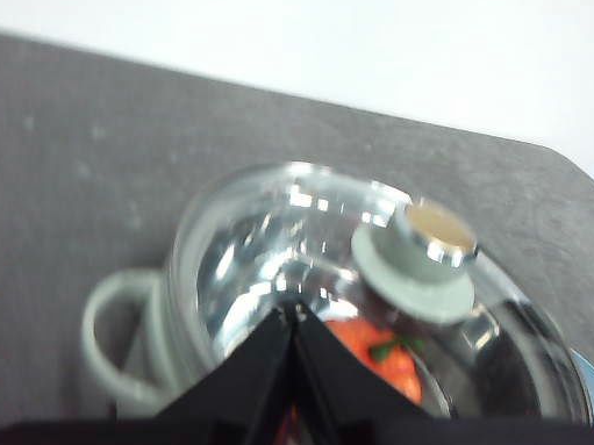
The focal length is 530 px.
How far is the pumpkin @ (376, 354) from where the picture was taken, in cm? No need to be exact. 31 cm
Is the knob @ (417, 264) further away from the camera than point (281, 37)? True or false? false
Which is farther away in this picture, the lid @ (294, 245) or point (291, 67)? point (291, 67)
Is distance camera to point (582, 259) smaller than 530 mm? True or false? false
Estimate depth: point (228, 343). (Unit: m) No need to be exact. 0.33 m
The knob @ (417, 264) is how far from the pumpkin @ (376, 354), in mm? 83 mm
